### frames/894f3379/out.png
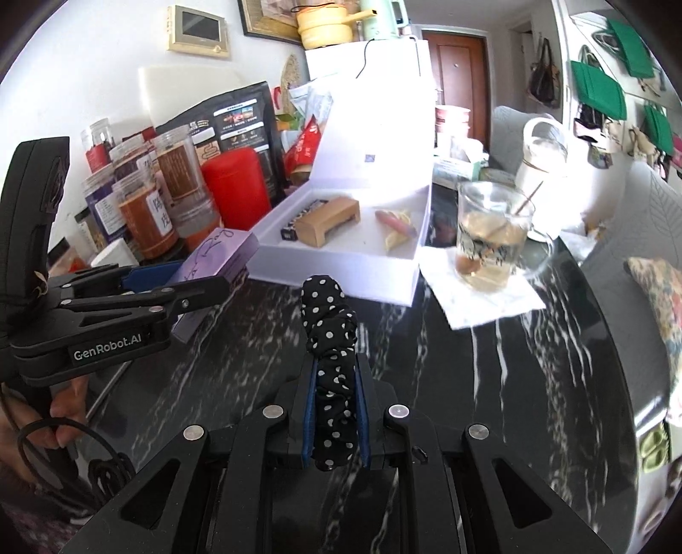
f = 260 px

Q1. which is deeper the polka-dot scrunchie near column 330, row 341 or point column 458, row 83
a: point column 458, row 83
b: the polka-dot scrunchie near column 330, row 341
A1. a

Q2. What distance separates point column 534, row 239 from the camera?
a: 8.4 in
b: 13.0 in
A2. b

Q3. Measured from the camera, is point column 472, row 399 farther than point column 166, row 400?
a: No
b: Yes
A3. a

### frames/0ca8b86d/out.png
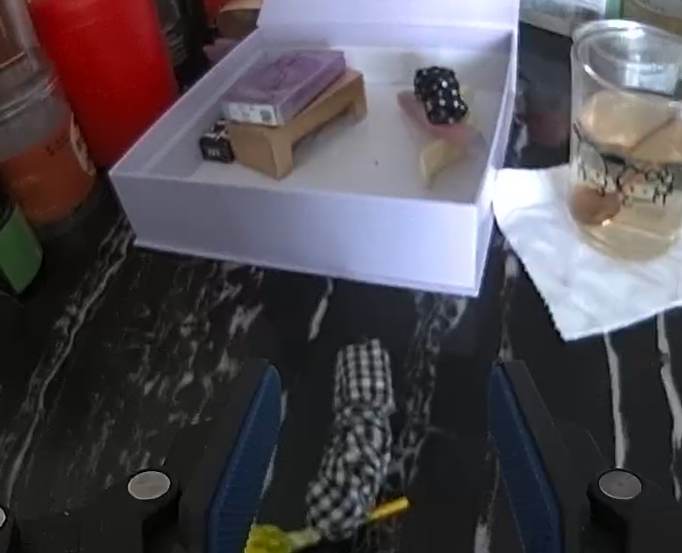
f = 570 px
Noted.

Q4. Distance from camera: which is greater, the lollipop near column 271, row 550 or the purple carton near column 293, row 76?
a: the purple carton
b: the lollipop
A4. a

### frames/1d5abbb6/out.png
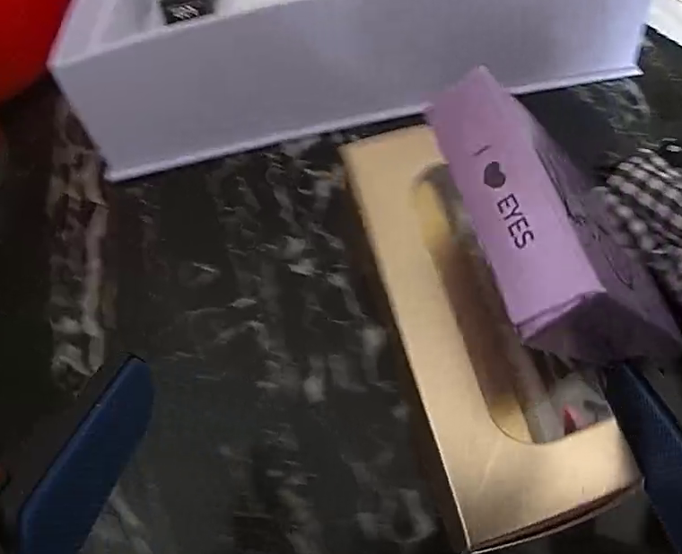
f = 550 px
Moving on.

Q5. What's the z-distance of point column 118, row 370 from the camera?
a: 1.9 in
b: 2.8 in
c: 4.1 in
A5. c

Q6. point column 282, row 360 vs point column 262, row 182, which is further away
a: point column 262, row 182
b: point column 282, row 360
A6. a

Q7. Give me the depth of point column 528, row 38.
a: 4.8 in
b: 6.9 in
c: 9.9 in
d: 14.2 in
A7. b

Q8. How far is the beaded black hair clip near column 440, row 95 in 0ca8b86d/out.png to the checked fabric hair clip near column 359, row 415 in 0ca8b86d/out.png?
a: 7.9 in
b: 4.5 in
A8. a

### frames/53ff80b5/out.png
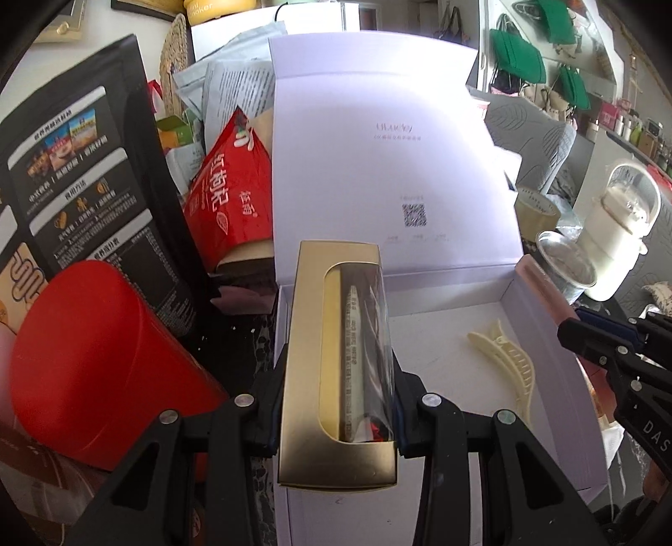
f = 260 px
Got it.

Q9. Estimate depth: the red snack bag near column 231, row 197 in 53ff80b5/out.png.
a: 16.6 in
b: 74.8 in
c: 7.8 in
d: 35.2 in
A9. c

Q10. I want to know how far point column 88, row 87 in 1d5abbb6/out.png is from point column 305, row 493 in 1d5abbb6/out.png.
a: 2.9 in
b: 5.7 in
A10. b

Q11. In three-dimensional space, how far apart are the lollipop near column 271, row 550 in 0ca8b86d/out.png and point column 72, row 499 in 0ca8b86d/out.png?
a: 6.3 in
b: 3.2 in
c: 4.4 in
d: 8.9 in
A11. c

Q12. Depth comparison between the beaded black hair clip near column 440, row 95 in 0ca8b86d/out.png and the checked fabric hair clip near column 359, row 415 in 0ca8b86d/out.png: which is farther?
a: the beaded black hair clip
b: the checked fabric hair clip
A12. a

